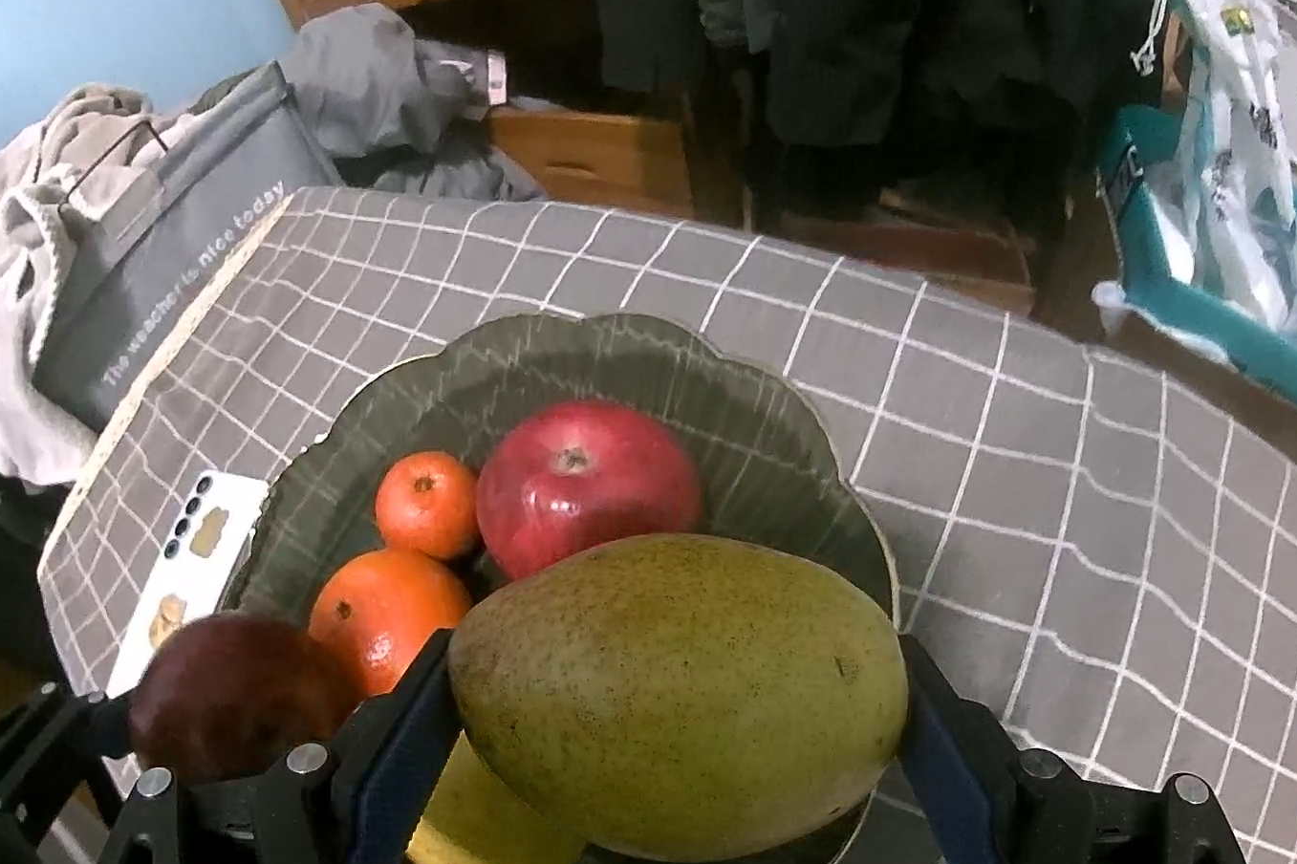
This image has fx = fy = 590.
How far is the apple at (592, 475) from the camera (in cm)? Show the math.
Physical size ≈ 6.9 cm
Edges: (477, 508), (686, 450)
Size in pixels = √((686 - 477)² + (508 - 450)²) = 217 px
Depth = focal length × physical size / size in pixels = 590 × 6.9 / 217 = 18.8 cm
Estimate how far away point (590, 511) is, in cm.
16.9
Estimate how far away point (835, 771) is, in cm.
8.2
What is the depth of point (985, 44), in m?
0.329
